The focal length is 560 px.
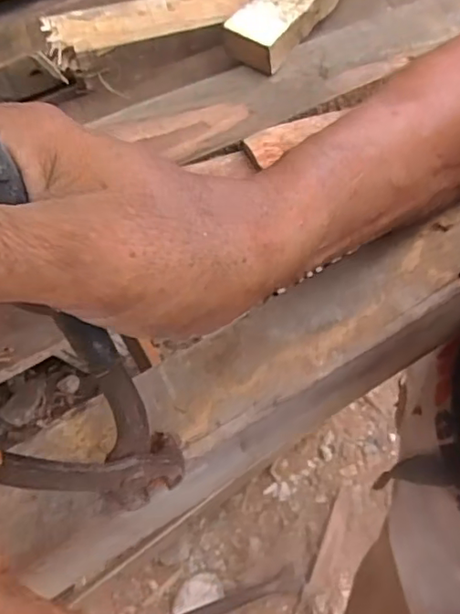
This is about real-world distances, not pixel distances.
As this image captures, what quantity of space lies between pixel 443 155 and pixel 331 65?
0.23m

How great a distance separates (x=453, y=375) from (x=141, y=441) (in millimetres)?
256

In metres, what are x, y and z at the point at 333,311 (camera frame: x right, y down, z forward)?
(0.061, -0.001, 0.316)

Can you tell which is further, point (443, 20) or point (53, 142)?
point (443, 20)

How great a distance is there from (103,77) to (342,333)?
326 mm

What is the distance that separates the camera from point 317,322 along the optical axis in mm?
316

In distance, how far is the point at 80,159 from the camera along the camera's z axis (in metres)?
0.15

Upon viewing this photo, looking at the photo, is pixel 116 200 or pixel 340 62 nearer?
pixel 116 200

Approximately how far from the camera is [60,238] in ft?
0.47

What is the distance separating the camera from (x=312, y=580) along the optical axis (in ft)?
3.83

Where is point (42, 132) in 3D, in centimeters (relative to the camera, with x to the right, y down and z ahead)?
(-4.9, -4.8, 15.4)

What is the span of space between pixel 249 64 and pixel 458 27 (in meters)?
0.18

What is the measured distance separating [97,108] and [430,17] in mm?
307

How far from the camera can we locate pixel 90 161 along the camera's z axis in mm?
154

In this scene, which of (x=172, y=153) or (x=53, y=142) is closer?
(x=53, y=142)

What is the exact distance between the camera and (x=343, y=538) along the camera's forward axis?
118.3 centimetres

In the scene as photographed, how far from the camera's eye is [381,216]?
24.2 cm

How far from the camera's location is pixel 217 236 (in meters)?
0.16

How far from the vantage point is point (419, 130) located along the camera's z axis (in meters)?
0.24

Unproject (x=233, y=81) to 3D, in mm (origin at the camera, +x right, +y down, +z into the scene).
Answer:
(5, -192, 452)

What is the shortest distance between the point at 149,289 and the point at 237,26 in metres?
0.35
